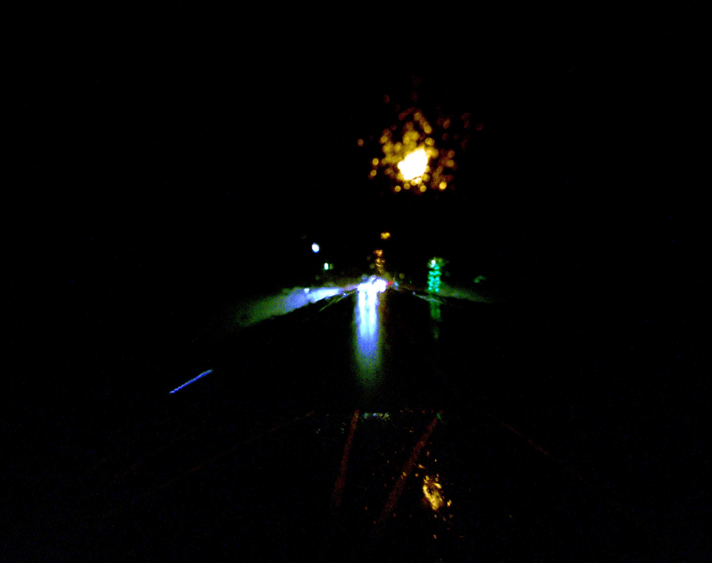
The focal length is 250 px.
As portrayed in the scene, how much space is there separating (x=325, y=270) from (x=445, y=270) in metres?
10.8

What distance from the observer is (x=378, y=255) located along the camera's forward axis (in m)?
32.8

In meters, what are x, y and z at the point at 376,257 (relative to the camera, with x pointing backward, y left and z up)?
(-37.21, -2.79, 3.97)

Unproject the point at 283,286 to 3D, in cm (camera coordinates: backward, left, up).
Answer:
(-1192, 355, -9)

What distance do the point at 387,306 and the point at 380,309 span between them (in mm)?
1226

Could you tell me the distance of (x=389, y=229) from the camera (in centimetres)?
1629

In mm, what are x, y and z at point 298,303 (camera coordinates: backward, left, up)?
(-14130, 3313, -1059)

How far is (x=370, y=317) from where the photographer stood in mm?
11222

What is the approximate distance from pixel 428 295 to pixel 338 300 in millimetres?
8130

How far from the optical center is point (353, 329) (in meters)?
8.73

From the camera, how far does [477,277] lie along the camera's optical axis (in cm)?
1466

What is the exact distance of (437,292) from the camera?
2302cm

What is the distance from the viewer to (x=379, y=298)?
23084mm

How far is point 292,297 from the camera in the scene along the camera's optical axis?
13219 millimetres

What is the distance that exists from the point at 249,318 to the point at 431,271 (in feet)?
68.0

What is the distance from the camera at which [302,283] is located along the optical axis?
51.3 feet
